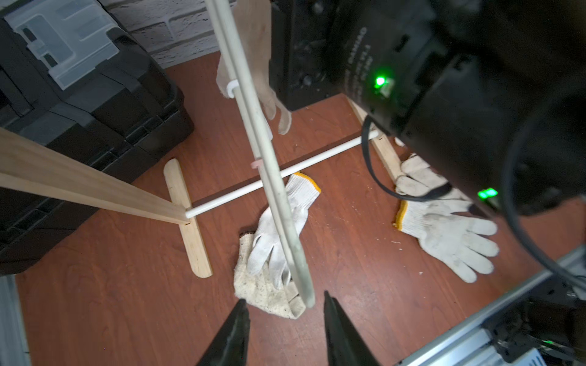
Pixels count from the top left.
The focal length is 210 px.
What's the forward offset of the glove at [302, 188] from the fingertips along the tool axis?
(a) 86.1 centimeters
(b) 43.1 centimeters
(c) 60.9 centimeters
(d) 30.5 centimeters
(d) 30.5 centimeters
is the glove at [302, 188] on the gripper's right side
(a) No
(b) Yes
(b) Yes
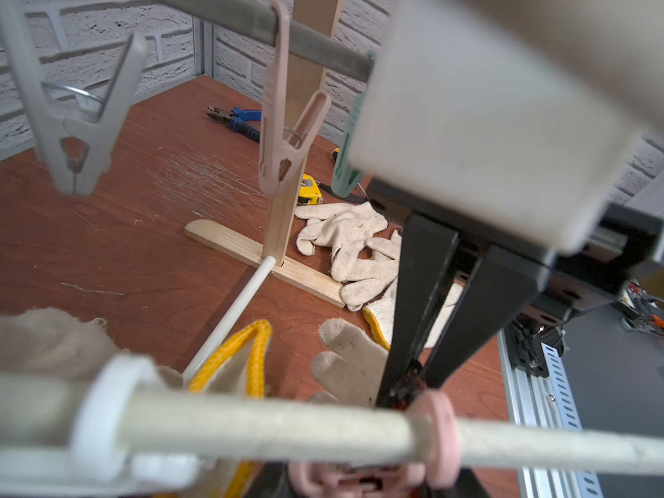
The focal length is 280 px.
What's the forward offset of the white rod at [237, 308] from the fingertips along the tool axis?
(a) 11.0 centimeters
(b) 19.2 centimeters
(b) 19.2 centimeters
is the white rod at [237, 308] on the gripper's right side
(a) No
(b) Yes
(a) No
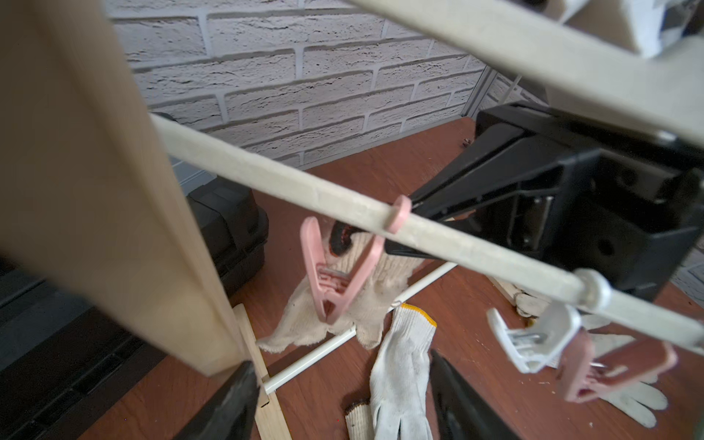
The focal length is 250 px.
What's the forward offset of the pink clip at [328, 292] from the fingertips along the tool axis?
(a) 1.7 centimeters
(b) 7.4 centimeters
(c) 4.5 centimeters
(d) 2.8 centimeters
(d) 2.8 centimeters
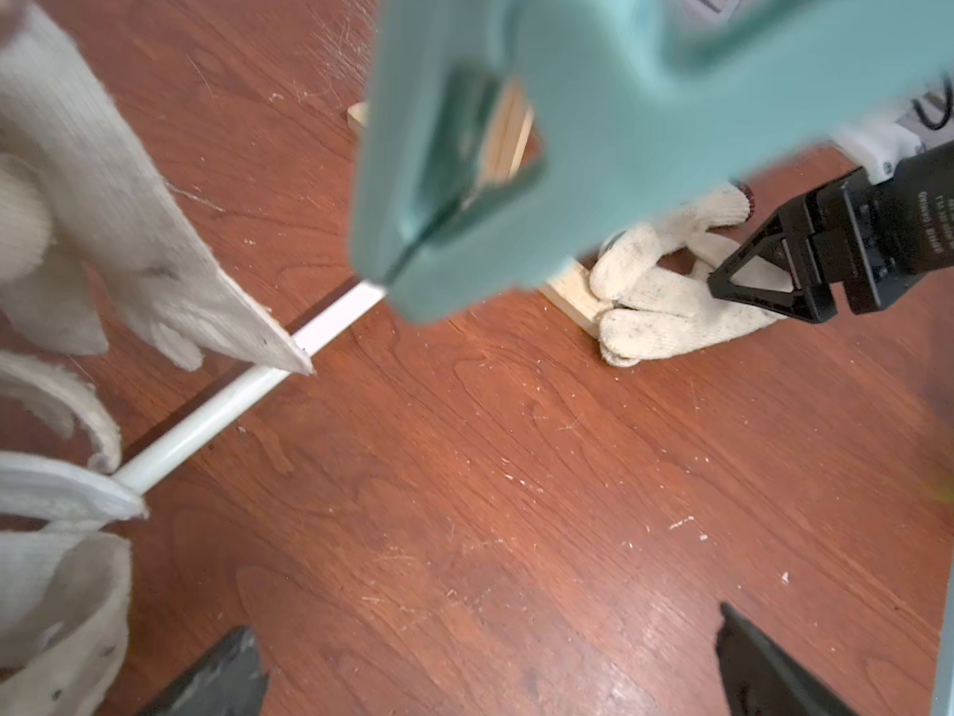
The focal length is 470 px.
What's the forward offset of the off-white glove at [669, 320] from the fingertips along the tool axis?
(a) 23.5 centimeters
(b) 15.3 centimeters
(a) 23.5 centimeters
